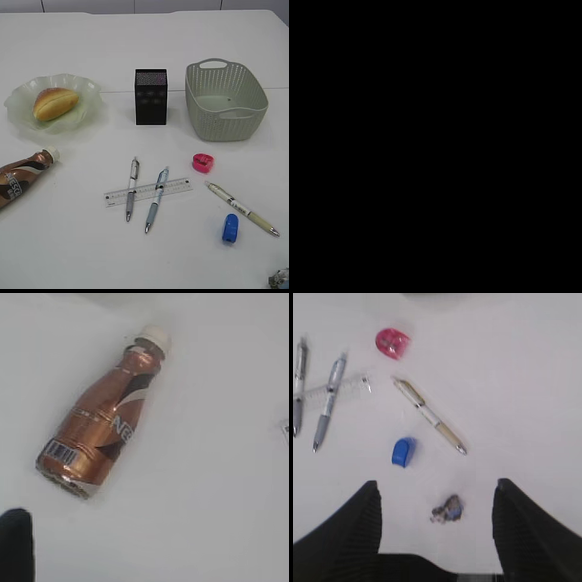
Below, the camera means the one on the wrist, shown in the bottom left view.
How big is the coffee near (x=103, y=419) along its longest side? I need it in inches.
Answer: 6.4
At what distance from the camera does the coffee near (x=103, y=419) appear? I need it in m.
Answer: 0.422
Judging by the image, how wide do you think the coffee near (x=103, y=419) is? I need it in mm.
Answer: 53
